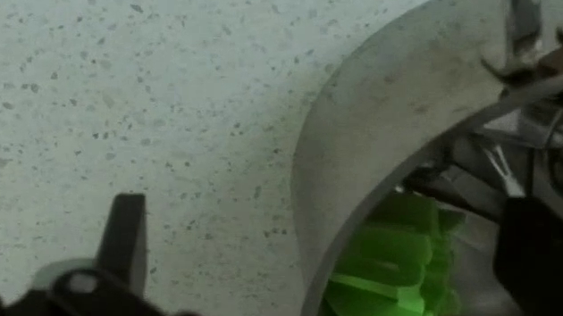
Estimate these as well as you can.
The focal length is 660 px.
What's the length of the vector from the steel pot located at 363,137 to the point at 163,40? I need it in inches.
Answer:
3.8 in
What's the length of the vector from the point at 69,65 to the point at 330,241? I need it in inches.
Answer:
5.3 in
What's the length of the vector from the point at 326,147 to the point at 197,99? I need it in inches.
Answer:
2.6 in
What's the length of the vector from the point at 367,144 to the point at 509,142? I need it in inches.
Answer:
4.2 in
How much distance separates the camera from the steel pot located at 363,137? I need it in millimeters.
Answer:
197 mm
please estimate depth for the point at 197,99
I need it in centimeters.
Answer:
26.5 cm
